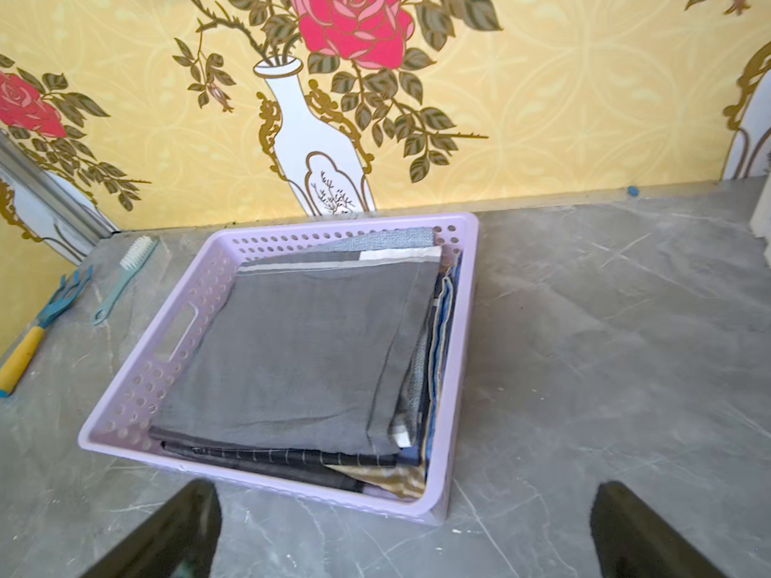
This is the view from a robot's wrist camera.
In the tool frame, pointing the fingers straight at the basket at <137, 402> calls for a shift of 27 centimeters left and 20 centimeters down.
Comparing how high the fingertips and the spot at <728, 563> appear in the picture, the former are higher.
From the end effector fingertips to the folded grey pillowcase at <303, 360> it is 29 centimeters.
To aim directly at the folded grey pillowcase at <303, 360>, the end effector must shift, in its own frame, down.
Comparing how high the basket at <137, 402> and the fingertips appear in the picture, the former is higher.
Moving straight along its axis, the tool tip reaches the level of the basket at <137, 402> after 24 centimeters.
